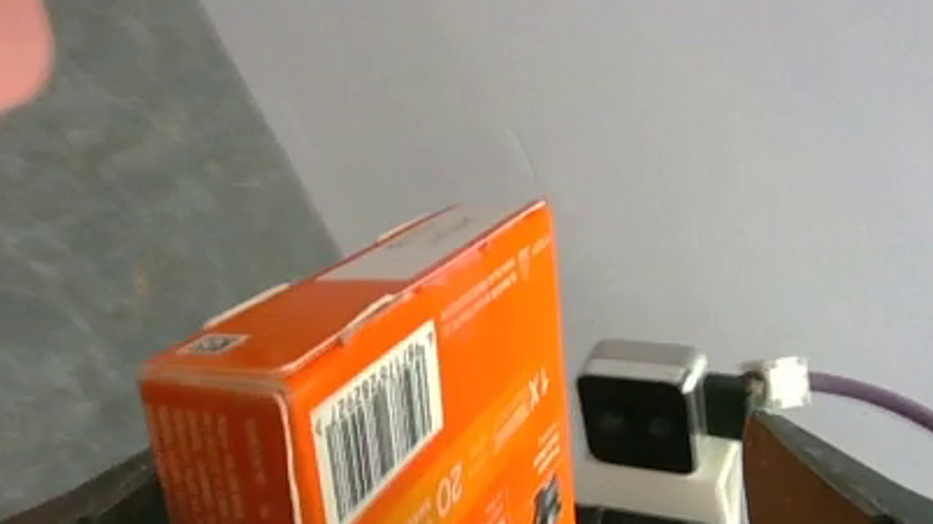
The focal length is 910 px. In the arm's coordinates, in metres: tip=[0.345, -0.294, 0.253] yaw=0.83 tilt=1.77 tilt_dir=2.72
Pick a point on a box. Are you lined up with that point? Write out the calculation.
Box: at (360, 427)
Going straight down, the gripper lands at: (482, 440)
Error right in the picture ≈ -0.027 m
Error up in the picture ≈ -0.029 m
Picture right, in the arm's axes = (cos(yaw), sin(yaw)) = (cos(0.83), sin(0.83)) = (0.675, 0.738)
Picture up, in the arm's axes = (-sin(yaw), cos(yaw)) = (-0.738, 0.675)
Move = error right × picture right + error up × picture up = -0.027 × (0.675, 0.738) + (-0.029) × (-0.738, 0.675) = (0.003, -0.040) m
Target = tip + move = (0.345, -0.294) + (0.003, -0.040) = (0.348, -0.334) m
Length of the move = √(0.003² + (-0.040)²) = 0.040 m
Lined up (within 0.02 m)? 0.040 ≥ 0.02, so no
